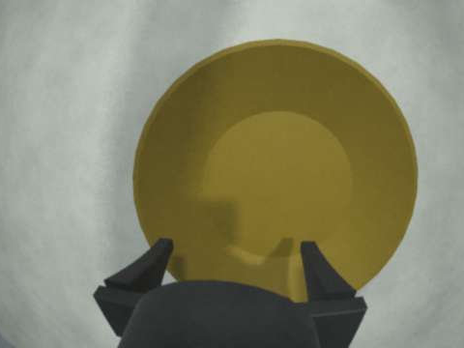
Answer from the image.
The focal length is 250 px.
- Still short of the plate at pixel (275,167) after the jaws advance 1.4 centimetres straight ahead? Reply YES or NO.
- YES
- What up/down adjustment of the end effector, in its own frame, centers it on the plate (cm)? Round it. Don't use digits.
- three centimetres up
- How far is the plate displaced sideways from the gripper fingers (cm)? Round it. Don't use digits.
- two centimetres to the right
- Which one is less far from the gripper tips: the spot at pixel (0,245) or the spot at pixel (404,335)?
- the spot at pixel (404,335)
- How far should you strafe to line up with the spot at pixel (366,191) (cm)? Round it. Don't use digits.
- seven centimetres to the right
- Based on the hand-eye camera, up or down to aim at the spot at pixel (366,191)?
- up
